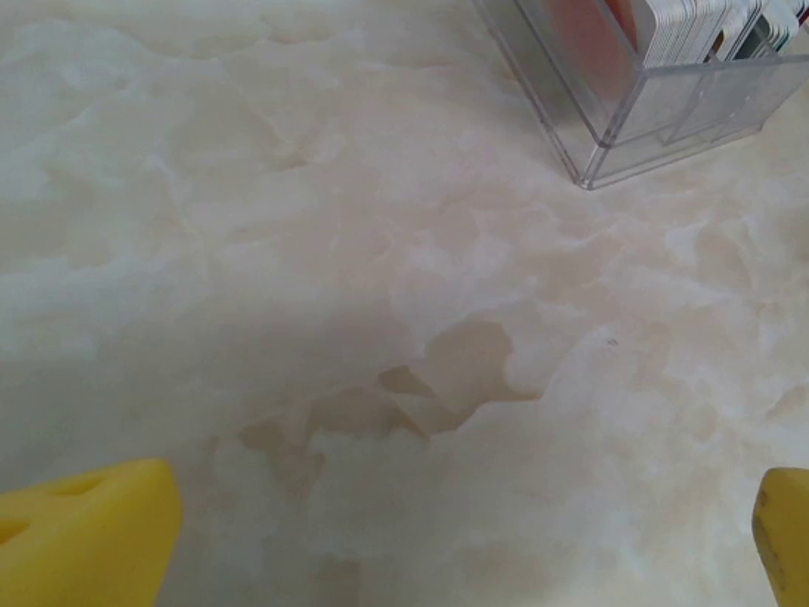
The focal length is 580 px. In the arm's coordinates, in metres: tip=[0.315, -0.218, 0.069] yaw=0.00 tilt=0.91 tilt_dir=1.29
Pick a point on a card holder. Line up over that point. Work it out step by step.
Card holder: pixel (622, 120)
Where the gripper would land: (390, 505)
Offset right in the picture ≈ 0.045 m
Offset up in the picture ≈ 0.094 m
Picture right, in the arm's axes = (cos(yaw), sin(yaw)) = (cos(0.00), sin(0.00)) = (1.000, 0.000)
Picture up, in the arm's axes = (-sin(yaw), cos(yaw)) = (0.000, 1.000)
Move = offset right · picture right + offset up · picture up = 0.045 · (1.000, 0.000) + 0.094 · (0.000, 1.000) = (0.045, 0.094) m
Target = tip + move = (0.315, -0.218) + (0.045, 0.094) = (0.360, -0.124) m
Length of the move = √(0.045² + 0.094²) = 0.104 m
Lined up before the move (within 0.02 m)? 0.104 ≥ 0.02, so no
